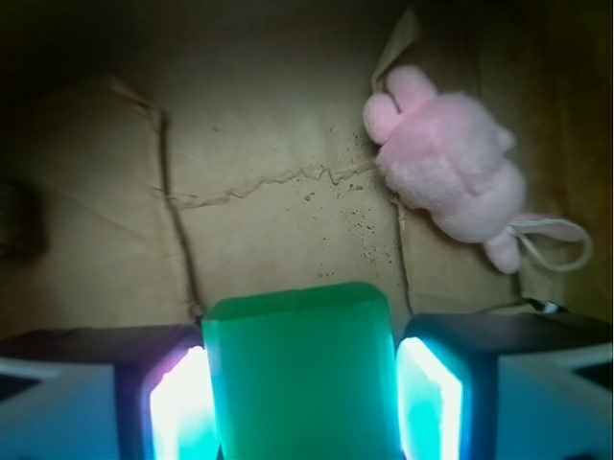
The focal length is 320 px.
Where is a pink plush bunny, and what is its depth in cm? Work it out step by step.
Pixel: (447, 168)
Edge pixels: (432, 218), (511, 135)
Apparent size = √((511 - 432)² + (218 - 135)²) = 115 px
True size ≈ 4.6 cm
Distance from the camera = focal length × true size / apparent size = 320 × 4.6 / 115 = 12.8 cm
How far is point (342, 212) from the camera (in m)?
0.162
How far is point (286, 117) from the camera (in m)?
0.159
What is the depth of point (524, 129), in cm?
14.6
